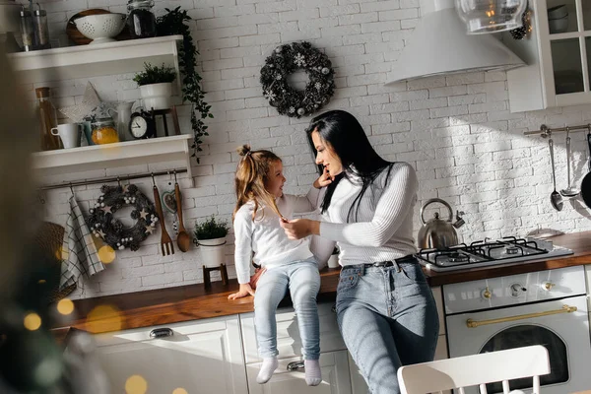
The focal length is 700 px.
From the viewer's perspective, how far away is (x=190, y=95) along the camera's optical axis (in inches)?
144

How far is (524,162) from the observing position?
3904 mm

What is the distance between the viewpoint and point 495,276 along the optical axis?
3.21 metres

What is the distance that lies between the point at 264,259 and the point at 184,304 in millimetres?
427

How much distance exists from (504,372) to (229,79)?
7.47 feet

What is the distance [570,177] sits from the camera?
3926mm

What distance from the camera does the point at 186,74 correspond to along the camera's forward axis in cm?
361

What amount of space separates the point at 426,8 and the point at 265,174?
129 centimetres

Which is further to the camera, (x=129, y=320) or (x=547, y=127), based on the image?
(x=547, y=127)

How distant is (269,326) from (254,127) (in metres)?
1.19

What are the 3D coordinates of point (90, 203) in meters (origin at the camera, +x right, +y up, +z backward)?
(-1.08, -0.03, -3.68)

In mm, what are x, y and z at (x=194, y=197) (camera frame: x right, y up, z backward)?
(-537, -3, -3723)

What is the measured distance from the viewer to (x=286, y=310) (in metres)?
3.18

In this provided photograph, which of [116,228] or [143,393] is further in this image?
[116,228]

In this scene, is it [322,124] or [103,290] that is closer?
[322,124]

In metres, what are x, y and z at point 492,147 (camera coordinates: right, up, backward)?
(1.10, 0.28, -3.89)

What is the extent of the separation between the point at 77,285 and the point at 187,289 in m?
0.59

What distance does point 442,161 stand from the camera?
3.87 m

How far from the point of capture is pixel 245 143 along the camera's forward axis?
3.73 m

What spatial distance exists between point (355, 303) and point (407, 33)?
165 centimetres

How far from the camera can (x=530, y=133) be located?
386cm
